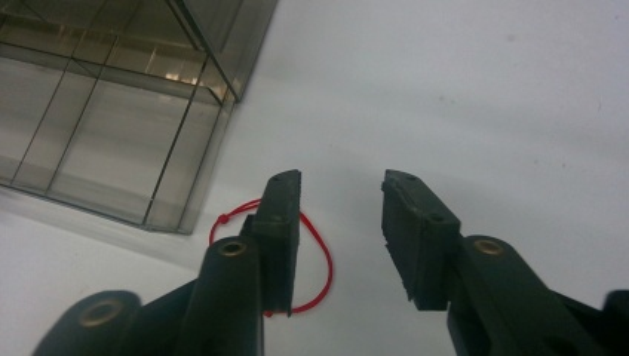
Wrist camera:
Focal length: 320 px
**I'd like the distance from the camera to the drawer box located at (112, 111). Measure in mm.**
168 millimetres

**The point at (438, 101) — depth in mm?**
157 millimetres

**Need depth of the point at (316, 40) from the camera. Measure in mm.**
171 millimetres

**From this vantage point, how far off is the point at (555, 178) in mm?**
144 millimetres

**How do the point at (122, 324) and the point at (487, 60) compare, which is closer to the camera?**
The point at (122, 324)

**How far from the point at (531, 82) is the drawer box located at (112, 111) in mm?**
213 millimetres

